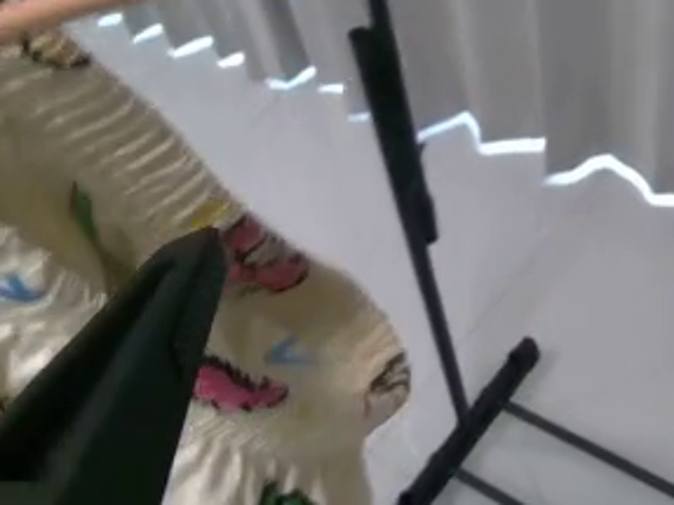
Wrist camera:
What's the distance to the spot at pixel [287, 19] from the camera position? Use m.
1.904
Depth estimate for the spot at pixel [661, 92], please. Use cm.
121.5
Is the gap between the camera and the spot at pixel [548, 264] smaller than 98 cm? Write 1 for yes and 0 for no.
0
